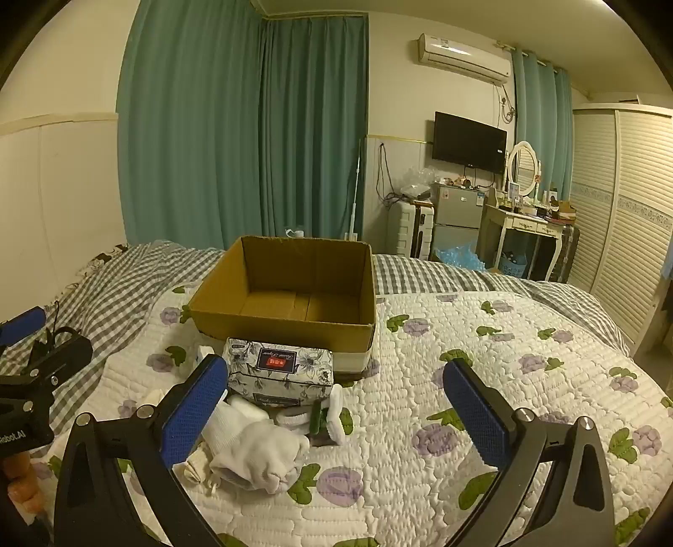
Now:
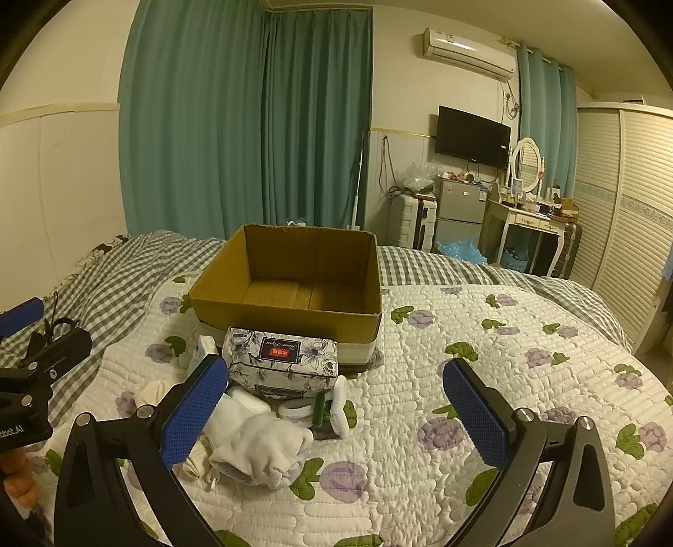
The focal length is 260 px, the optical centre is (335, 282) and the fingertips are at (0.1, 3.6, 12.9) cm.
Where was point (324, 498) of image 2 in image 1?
[321, 502]
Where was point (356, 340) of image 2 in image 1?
[351, 349]
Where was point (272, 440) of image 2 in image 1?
[270, 446]
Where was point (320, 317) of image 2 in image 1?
[316, 328]
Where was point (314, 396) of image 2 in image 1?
[311, 404]
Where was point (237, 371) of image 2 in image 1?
[236, 381]
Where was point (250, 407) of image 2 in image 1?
[249, 415]
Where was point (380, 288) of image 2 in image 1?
[375, 297]
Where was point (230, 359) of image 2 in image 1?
[229, 369]
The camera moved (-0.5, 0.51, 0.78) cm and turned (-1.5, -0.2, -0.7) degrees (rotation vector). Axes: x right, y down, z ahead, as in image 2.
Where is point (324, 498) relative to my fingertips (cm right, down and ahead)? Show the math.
In image 1: (321, 502)
Lens distortion: too large to triangulate
Estimated depth: about 16.5 cm
Right of the camera: about -0.9 cm
Down from the camera: about 18.5 cm
From the fingertips = (right, down, depth) - fingertips = (-0.9, 18.5, 16.5) - (0.1, 3.6, 12.9) = (-1.0, 14.9, 3.6) cm
Is that point where the fingertips would close? no
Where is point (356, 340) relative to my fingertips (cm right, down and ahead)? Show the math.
In image 1: (351, 349)
Lens distortion: small
Corrected for the turn = (351, 349) rotated by (1.5, 0.2, 0.7) degrees = (351, 342)
Parallax in x = 351 - 356 = -5 px, too small to triangulate
Estimated depth: about 27.9 cm
Right of the camera: about 2.2 cm
Down from the camera: about 6.4 cm
From the fingertips = (right, down, depth) - fingertips = (2.2, 6.4, 27.9) - (0.1, 3.6, 12.9) = (2.1, 2.8, 15.0) cm
Is that point where the fingertips would close? no
